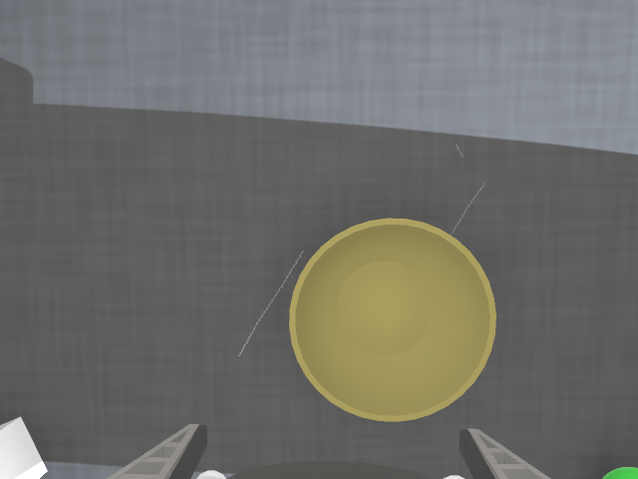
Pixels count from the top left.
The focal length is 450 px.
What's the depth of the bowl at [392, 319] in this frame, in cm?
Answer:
24cm.
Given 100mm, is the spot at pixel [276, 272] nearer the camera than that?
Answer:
No.
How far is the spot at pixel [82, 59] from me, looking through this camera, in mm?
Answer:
242mm.
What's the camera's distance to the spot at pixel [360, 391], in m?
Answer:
0.23m.
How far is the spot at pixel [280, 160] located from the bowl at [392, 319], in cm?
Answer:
11cm.
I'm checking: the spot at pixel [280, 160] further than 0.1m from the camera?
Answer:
Yes.
